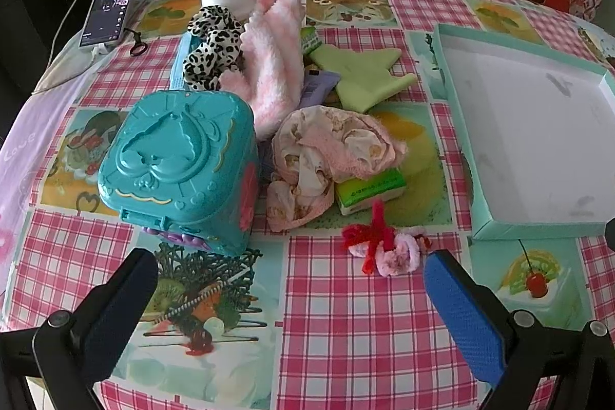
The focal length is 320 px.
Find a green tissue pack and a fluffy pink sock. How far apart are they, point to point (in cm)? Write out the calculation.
Green tissue pack: pixel (370, 191), depth ~ 19.9 cm
Fluffy pink sock: pixel (275, 60), depth ~ 22.8 cm
Offset across the image ~ 11.4 cm
Depth offset = 22.8 - 19.9 = 2.9 cm
Total distance = sqrt(offset across the image**2 + depth offset**2) = sqrt(11.4**2 + 2.9**2) = 11.8 cm
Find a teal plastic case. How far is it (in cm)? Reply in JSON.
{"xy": [180, 163], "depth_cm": 14.4}
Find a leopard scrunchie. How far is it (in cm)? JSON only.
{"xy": [208, 50], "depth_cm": 22.7}
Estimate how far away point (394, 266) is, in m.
0.17
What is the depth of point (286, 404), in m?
0.14
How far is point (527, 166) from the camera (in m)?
0.22
